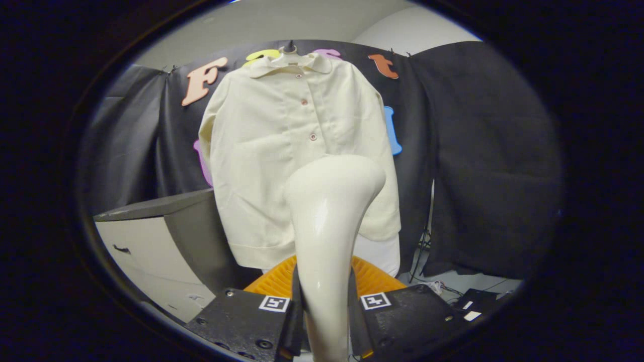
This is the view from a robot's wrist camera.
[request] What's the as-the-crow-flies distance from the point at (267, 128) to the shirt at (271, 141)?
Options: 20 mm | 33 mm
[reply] 33 mm
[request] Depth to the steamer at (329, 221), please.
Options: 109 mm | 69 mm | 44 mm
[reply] 109 mm
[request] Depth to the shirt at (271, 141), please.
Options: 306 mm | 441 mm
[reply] 306 mm
